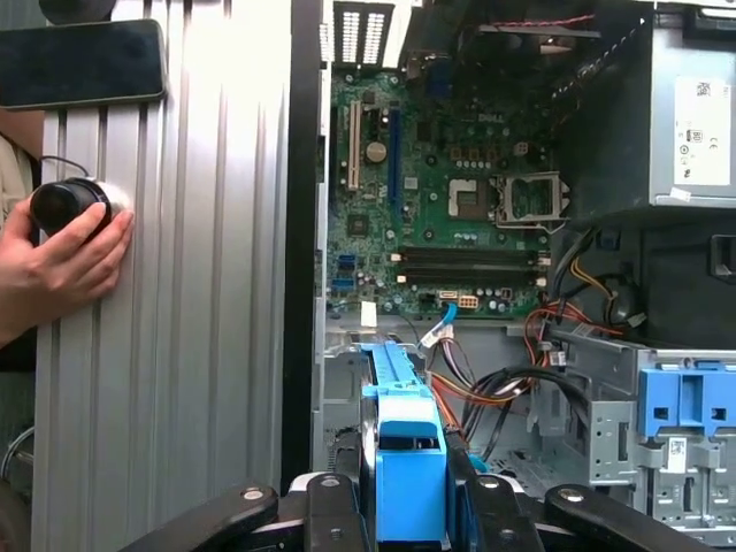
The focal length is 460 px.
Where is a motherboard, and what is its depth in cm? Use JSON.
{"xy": [449, 194], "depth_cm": 47.0}
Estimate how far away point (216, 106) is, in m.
0.472
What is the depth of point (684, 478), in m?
0.335
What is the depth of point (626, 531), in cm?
9.4
